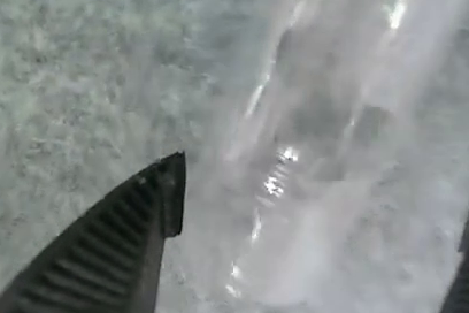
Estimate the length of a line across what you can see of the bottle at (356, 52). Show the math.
Physical size ≈ 4.8 cm
Edges: (271, 17), (428, 82)
Size in the image = sqrt((428 - 271)^2 + (82 - 17)^2) = 170 px
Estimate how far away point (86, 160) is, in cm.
14.4
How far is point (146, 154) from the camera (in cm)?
14.5
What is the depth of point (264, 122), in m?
0.144
